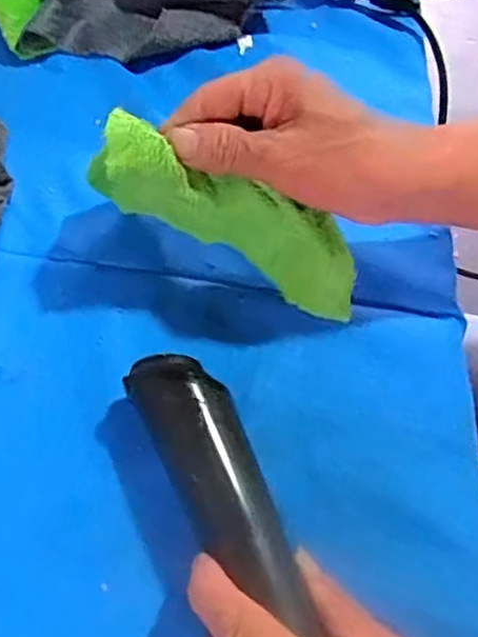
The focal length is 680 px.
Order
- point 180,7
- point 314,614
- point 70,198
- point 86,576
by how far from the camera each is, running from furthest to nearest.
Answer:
point 180,7 > point 70,198 > point 86,576 > point 314,614

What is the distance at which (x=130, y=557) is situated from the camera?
12.86 inches

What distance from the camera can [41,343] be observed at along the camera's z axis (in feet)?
1.224

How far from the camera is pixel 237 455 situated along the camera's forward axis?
0.312 m

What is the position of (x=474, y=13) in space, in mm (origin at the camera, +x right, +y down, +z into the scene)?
(449, -581, 1266)

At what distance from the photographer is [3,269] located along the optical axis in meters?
0.390

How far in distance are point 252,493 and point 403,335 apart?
4.82 inches

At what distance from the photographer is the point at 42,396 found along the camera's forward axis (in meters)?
0.363

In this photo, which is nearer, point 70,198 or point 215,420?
point 215,420

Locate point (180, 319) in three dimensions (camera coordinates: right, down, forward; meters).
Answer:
(-0.032, 0.000, 0.378)

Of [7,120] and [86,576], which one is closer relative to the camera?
[86,576]

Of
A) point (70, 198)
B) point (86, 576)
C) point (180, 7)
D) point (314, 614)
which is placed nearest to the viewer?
point (314, 614)

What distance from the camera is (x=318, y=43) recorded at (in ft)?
1.535

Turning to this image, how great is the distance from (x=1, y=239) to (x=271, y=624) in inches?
10.08

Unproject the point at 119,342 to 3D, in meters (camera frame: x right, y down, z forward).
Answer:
(-0.065, 0.013, 0.373)

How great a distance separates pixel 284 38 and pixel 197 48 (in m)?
0.063

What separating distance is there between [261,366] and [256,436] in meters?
0.036

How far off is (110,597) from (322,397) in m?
0.138

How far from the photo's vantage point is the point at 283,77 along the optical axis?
0.313 metres

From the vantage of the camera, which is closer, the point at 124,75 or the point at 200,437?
the point at 200,437

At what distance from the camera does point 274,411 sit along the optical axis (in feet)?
1.180

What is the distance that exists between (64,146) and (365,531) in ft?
0.942

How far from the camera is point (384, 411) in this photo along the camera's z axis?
1.178ft
